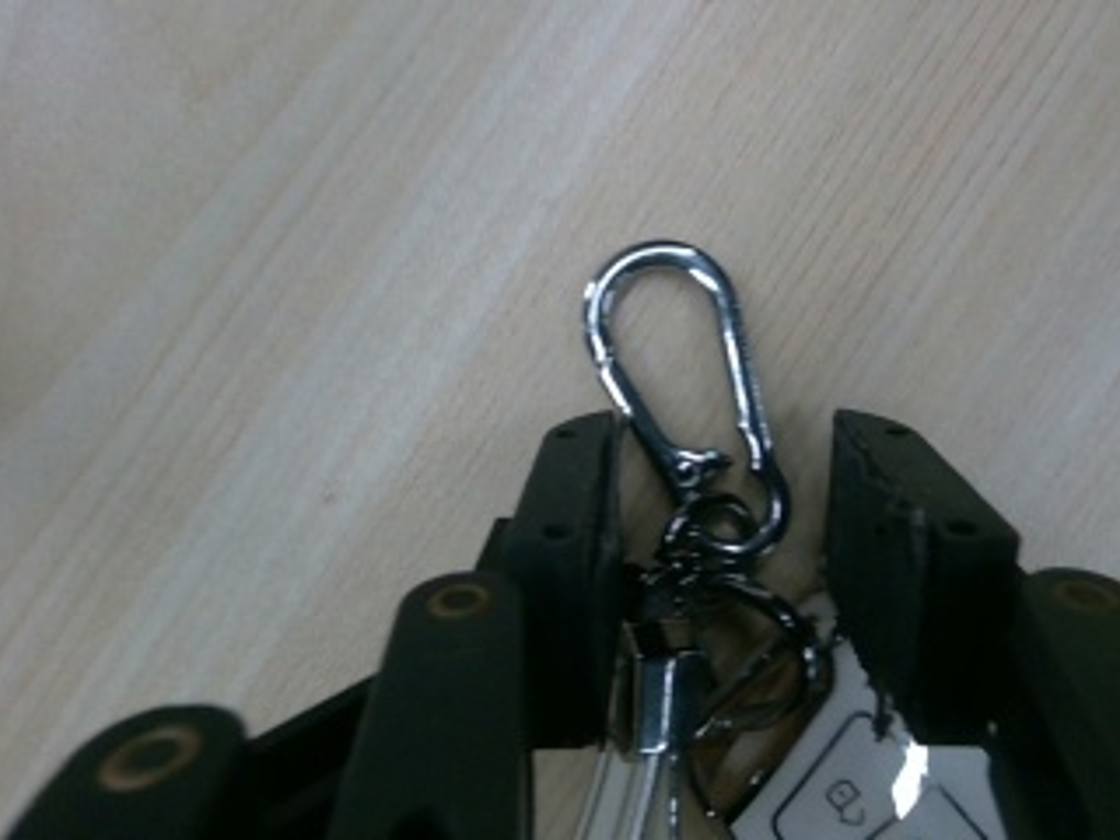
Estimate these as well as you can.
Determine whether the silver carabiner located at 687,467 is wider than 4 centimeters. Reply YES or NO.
NO.
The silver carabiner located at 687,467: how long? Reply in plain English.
End to end, the silver carabiner located at 687,467 spans about 4.6 centimeters.
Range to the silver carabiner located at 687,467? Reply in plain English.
The camera sees the silver carabiner located at 687,467 at a depth of 10.6 centimeters.
